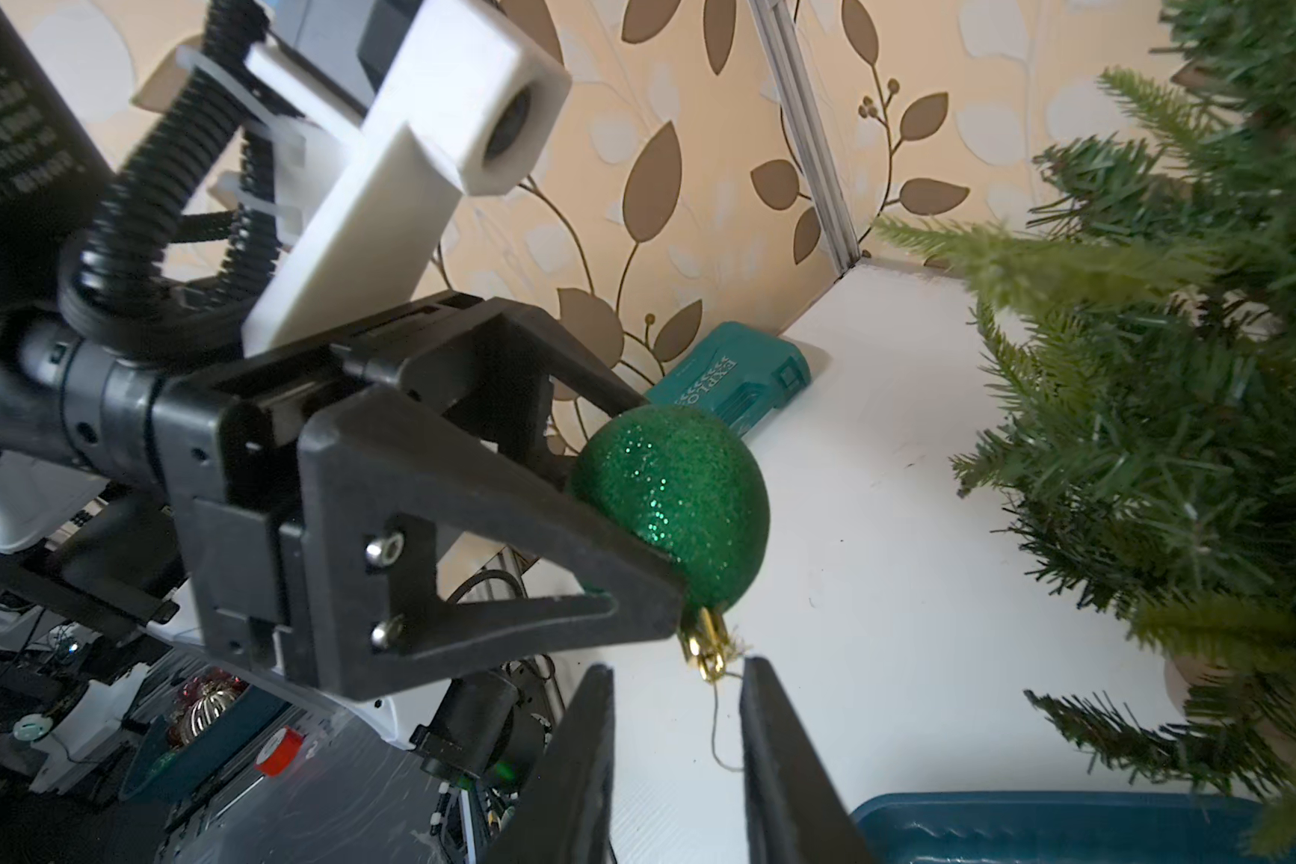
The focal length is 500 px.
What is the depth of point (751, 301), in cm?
86.2
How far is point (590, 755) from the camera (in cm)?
7.5
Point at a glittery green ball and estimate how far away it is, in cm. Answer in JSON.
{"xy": [666, 469], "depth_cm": 13.3}
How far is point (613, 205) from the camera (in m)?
0.706
